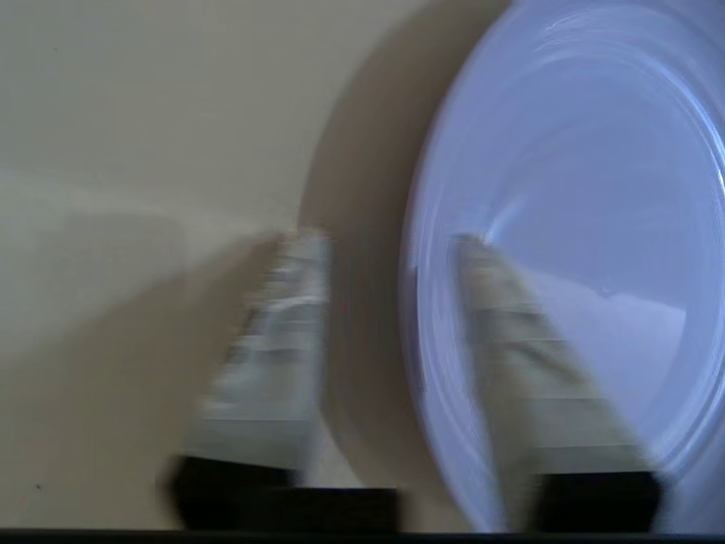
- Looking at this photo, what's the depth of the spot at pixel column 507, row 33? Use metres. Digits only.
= 0.16
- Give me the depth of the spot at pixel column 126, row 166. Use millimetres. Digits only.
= 108
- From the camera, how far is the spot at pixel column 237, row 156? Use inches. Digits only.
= 5
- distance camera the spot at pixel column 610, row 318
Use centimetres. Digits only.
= 20
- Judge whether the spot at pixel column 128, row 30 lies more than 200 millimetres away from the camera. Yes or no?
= no
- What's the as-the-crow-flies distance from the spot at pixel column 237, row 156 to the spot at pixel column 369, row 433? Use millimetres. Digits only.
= 88
